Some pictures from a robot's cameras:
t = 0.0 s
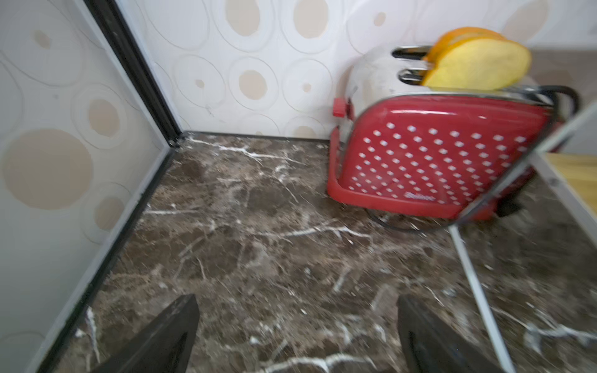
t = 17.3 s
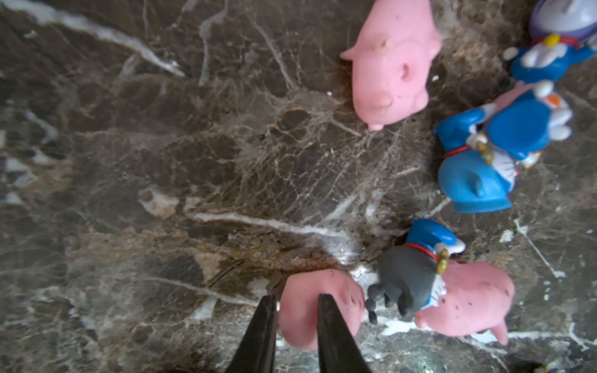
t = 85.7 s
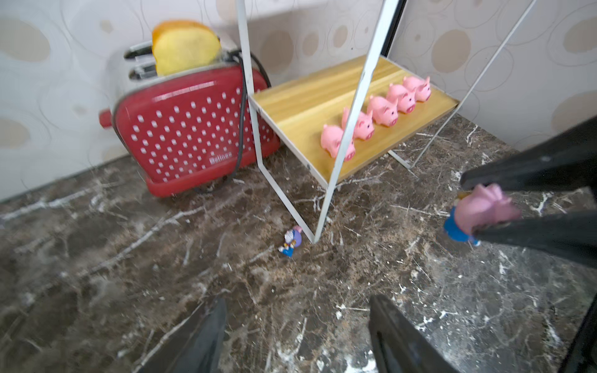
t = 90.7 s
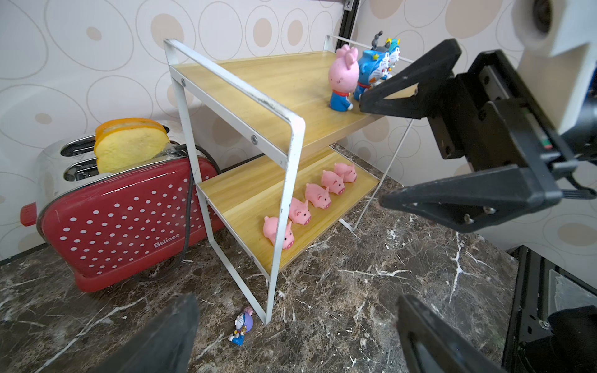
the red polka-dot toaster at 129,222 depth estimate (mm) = 327
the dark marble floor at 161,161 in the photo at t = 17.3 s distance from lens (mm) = 95
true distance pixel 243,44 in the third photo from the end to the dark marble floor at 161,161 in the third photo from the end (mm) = 62
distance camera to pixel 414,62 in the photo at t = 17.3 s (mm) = 82
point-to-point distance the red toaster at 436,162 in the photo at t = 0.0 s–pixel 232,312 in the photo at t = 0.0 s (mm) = 326
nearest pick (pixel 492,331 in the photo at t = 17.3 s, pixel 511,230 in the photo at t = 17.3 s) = pixel 492,331 in the photo at t = 17.3 s
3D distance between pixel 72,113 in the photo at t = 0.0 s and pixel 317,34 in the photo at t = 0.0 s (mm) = 397
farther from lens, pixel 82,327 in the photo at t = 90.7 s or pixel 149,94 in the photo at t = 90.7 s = pixel 149,94 in the photo at t = 90.7 s
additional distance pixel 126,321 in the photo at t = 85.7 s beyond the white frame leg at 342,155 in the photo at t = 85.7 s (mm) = 92
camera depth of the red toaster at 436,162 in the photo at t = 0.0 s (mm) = 269
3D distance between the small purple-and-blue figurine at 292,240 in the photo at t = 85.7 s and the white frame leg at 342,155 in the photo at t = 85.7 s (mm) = 184
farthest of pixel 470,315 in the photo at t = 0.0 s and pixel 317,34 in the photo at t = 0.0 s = pixel 317,34 in the photo at t = 0.0 s
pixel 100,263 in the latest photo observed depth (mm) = 336
